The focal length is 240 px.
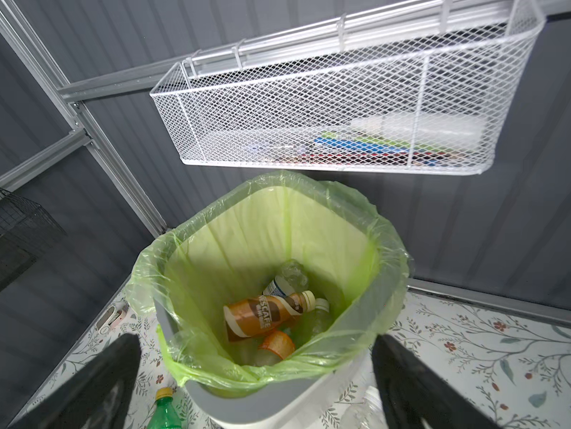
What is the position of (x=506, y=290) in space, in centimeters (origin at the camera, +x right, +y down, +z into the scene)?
(41.0, 13.2, 50.9)

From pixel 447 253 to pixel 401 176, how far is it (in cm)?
19.0

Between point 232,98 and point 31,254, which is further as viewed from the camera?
point 31,254

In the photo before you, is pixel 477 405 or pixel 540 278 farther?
pixel 540 278

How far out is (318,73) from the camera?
22.7cm

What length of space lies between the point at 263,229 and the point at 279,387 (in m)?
0.265

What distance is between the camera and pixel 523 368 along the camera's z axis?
0.428 metres

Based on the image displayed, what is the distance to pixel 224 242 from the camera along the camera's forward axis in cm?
39.1

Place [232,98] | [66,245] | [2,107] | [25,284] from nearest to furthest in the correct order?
[232,98]
[2,107]
[25,284]
[66,245]

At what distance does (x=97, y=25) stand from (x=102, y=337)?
2.175 feet

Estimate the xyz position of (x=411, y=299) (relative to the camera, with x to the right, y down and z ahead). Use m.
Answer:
(0.250, 0.160, 0.524)

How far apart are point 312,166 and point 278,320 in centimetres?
26.4

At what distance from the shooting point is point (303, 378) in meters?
0.191

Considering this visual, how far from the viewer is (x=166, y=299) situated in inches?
10.29

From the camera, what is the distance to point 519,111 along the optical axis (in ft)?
1.021

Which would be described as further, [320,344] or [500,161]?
[500,161]

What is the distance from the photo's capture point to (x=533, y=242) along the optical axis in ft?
1.388

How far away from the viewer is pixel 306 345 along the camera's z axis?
20.7 centimetres

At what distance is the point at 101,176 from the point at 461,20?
0.822 m

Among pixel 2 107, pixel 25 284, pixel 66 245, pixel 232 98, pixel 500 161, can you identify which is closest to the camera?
pixel 232 98

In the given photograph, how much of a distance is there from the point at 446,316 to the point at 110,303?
81.7cm

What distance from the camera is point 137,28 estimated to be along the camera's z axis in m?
0.379

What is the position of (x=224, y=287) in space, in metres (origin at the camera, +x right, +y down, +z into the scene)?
(-0.113, 0.121, 0.424)
